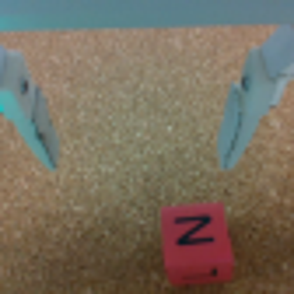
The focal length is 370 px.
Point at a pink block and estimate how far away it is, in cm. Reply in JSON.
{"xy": [197, 250], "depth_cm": 19.1}
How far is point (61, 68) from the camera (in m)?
0.351
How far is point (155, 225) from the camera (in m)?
0.240
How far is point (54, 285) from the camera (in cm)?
22.5
